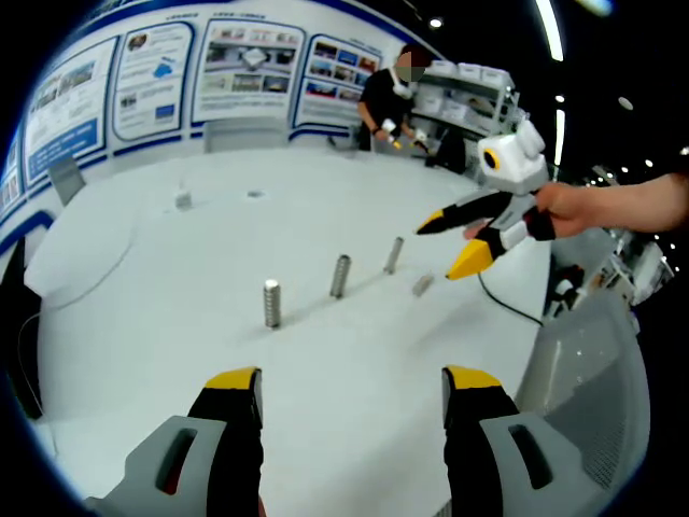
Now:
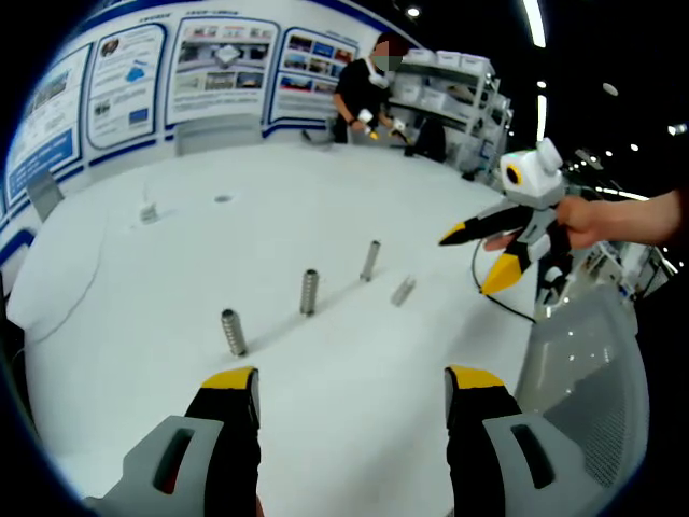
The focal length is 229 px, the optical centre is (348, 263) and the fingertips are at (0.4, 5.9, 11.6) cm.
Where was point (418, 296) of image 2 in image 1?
[436, 290]
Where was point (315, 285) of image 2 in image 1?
[347, 270]
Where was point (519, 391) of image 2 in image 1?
[522, 390]
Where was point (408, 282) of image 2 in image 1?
[427, 277]
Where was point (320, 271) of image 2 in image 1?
[352, 258]
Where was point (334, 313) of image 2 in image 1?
[360, 300]
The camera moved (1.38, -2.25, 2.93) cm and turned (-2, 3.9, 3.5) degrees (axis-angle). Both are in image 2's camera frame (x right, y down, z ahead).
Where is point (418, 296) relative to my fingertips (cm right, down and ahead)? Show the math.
Match in image 1: (436, 290)
Lens distortion: small
Without the rotation = (436, 290) rotated by (2, -3.9, -3.5) degrees = (420, 277)
Parallax in y = 277 − 296 = -19 px
Pixels from centre = 277 − 263 = 14 px
Depth = (focal length × move down − pixels from centre × move ahead) ÷ parallax = (229 × (-2.25) − 14 × 2.93) ÷ (-19) = (-515.25 − 41.02) ÷ (-19) = -556.27 ÷ (-19) = 29.3 cm
Right of the camera ≈ 9.4 cm
Down from the camera ≈ 4.4 cm
Offset = (right, down, depth) − fingertips = (9.4, 4.4, 29.3) − (0.4, 5.9, 11.6) = (9.0, -1.5, 17.7) cm
If I closed now, would that point be between the fingertips? no
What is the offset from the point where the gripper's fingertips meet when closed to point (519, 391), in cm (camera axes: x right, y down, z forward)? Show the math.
Match in image 1: (522, 390)
Lens distortion: too large to triangulate
Depth ≈ 19.9 cm
Right of the camera ≈ 22.1 cm
Down from the camera ≈ 16.5 cm
Offset = (right, down, depth) − fingertips = (22.1, 16.5, 19.9) − (0.4, 5.9, 11.6) = (21.7, 10.6, 8.3) cm
If I closed now, would that point be between the fingertips? no
